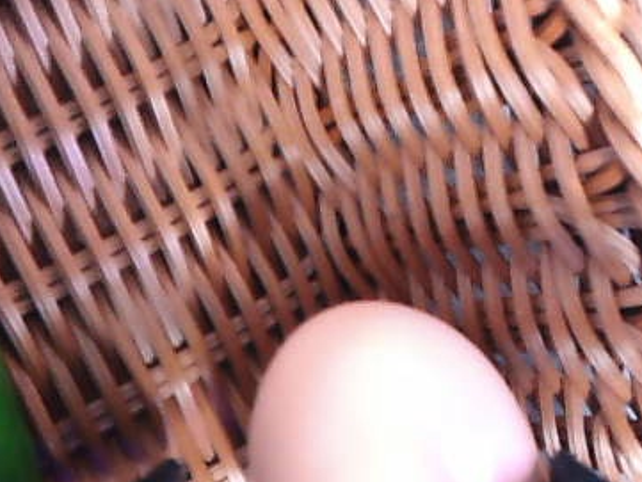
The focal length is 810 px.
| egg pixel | x=392, y=479 |
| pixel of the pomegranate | Not in frame |
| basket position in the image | x=498, y=123 |
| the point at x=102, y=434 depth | 5.3 inches |
